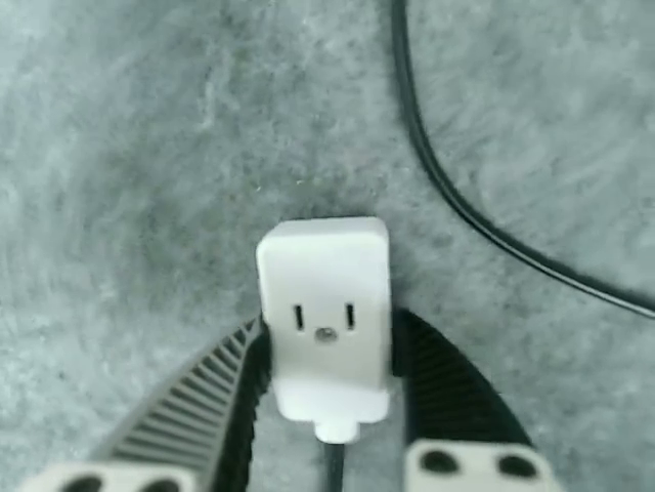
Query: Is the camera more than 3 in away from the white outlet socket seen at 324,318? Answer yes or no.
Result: Yes
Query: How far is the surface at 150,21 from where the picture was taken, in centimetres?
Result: 11.8 cm
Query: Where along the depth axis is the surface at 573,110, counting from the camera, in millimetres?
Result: 108 mm
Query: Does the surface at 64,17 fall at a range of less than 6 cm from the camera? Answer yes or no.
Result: No
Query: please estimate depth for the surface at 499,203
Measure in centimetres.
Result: 11.6 cm
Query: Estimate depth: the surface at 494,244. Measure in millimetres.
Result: 118 mm
